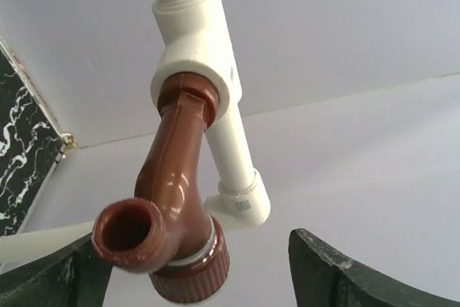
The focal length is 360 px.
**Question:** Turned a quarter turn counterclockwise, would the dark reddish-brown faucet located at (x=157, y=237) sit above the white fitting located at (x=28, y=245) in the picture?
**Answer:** Yes

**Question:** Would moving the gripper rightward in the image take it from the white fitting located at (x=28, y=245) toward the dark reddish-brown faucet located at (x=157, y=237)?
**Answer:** Yes

